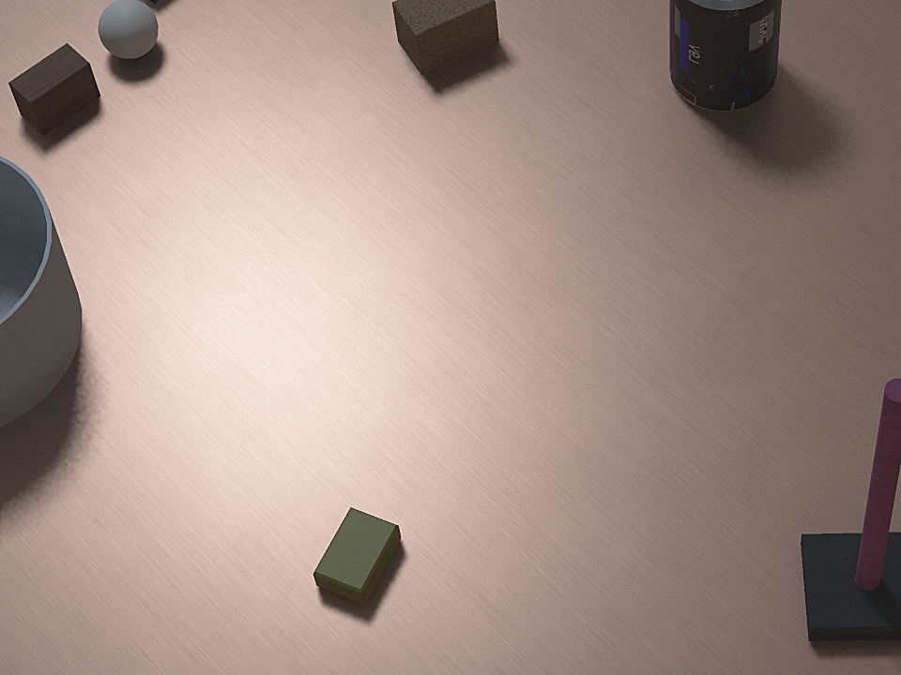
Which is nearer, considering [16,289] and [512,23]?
[16,289]

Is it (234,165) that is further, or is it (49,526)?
(234,165)

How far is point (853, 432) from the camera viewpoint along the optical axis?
131.1 centimetres

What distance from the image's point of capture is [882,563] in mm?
1213

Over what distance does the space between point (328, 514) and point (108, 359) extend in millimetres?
193

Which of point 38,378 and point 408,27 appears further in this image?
point 408,27

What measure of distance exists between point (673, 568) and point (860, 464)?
135mm

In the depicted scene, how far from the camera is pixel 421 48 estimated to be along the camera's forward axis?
1482 mm

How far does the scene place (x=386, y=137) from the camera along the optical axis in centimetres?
147.5

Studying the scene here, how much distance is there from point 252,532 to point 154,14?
42.2cm

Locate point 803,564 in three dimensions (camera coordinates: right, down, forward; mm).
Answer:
(208, 134, 1250)

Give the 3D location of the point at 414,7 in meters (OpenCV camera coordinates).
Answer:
(-0.025, -0.231, 1.484)

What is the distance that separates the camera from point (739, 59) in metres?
1.414

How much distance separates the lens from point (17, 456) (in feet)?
4.439

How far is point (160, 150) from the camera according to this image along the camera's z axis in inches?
58.49

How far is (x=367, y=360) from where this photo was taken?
4.500 ft

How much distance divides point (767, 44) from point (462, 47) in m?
0.220
